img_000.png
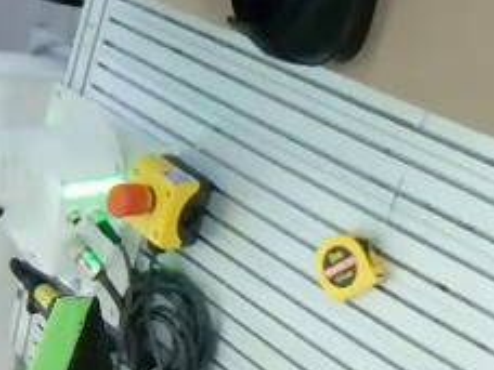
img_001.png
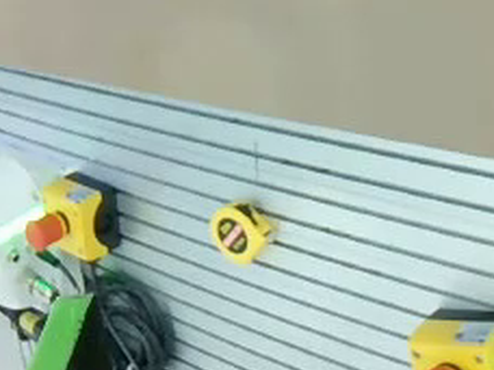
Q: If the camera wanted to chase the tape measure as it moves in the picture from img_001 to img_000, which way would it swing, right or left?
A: right
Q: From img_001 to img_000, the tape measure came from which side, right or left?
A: left
